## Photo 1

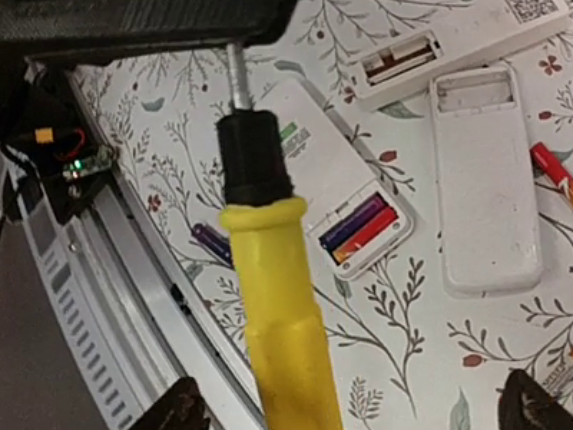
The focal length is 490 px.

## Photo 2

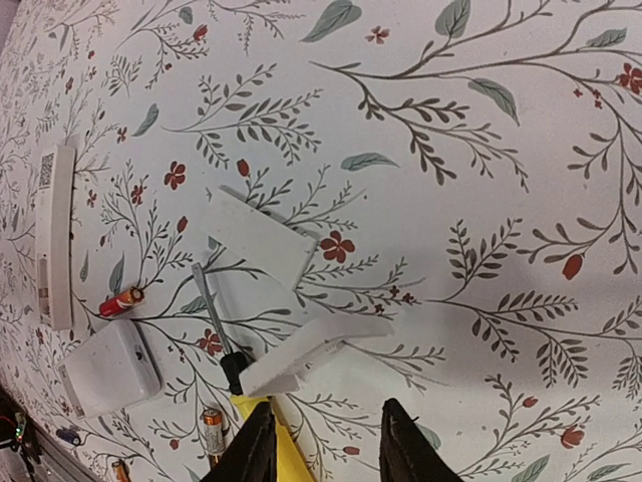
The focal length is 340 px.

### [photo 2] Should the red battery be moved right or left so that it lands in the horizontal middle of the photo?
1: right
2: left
1: right

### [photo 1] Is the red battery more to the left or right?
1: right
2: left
1: right

